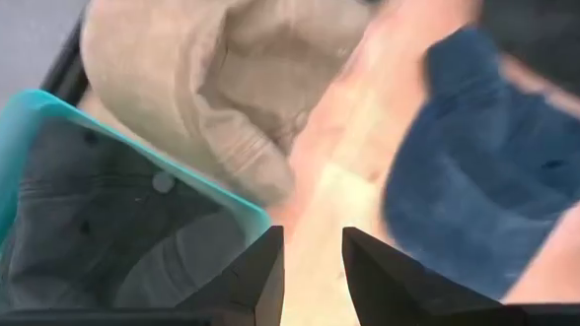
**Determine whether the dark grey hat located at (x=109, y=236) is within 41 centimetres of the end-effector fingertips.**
Yes.

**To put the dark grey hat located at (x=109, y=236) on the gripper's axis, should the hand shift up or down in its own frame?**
Down.

